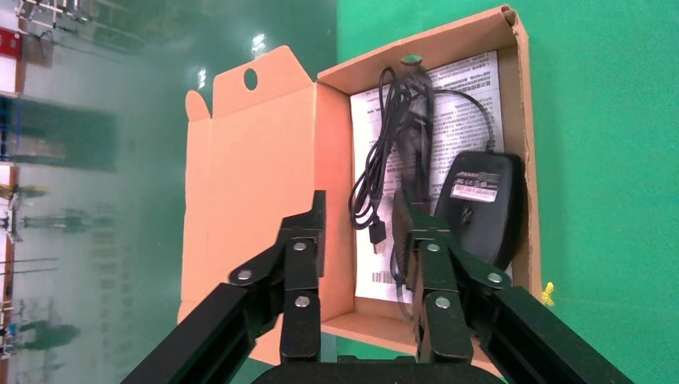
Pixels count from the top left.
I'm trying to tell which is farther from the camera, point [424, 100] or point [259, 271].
point [424, 100]
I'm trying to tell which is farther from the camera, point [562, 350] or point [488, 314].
point [488, 314]
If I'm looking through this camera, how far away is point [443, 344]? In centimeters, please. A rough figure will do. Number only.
8
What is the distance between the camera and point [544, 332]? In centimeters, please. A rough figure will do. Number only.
9
